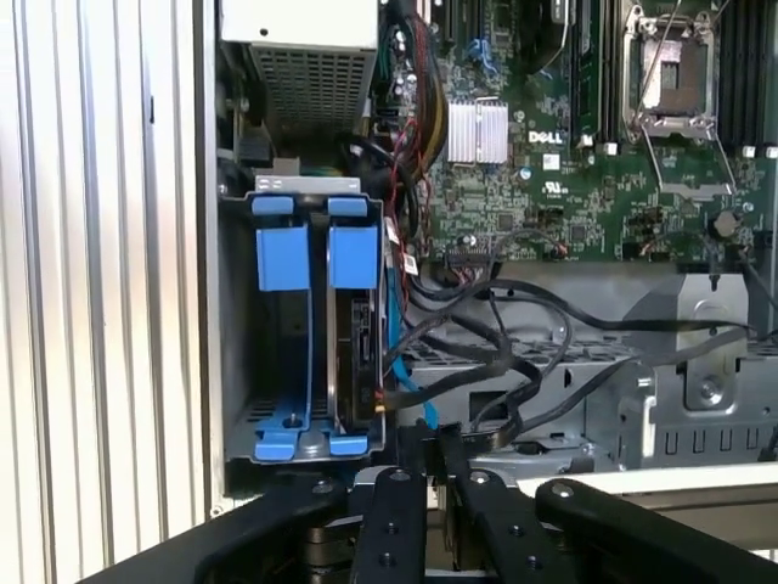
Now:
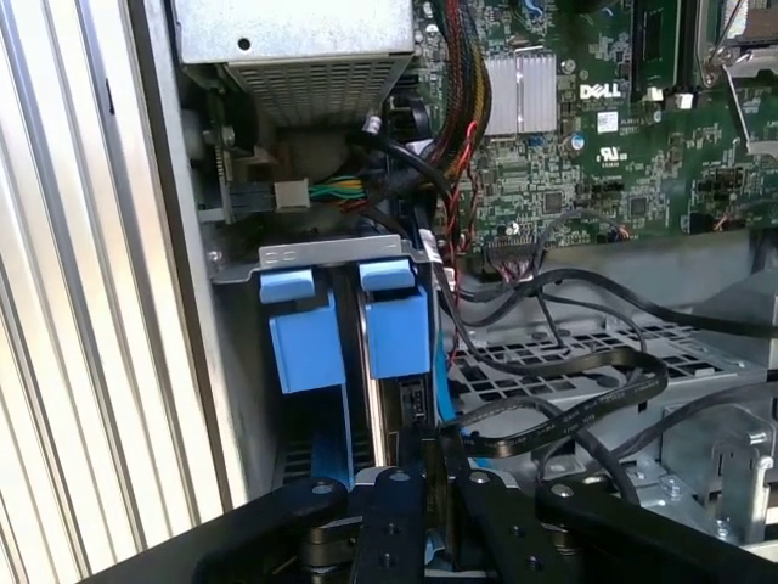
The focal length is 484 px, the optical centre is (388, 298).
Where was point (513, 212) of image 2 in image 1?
[471, 226]
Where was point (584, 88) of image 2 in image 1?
[532, 134]
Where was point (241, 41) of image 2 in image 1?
[262, 30]
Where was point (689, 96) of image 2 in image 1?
[614, 145]
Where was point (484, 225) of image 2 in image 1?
[446, 235]
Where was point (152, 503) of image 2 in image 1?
[128, 460]
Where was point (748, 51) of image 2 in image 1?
[662, 118]
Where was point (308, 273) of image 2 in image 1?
[290, 199]
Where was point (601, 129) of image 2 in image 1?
[545, 167]
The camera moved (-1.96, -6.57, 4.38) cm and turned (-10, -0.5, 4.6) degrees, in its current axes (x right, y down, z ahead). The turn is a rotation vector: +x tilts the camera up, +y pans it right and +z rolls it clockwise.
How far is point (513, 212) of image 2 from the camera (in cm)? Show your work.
In image 1: (471, 226)
Lens distortion: small
With the camera's turn undone = (471, 226) rotated by (10, 0.5, -4.6) degrees = (469, 129)
Disparity in y = 129 - 212 = -83 px
Pixels from centre = 129 - 298 = -169 px
Depth = (focal length * move down - pixels from centre * move ahead) / disparity = (484 * (-6.57) - (-169) * 4.38) / (-83) = (-3179.88 - (-740.22)) / (-83) = -2439.66 / (-83) = 29.4 cm
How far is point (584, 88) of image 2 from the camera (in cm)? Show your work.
In image 1: (532, 134)
Lens distortion: small
With the camera's turn undone = (532, 134) rotated by (10, 0.5, -4.6) degrees = (530, 20)
Disparity in y = 20 - 88 = -68 px
Pixels from centre = 20 - 298 = -278 px
Depth = (focal length * move down - pixels from centre * move ahead) / disparity = (484 * (-6.57) - (-278) * 4.38) / (-68) = (-3179.88 - (-1217.64)) / (-68) = -1962.24 / (-68) = 28.9 cm
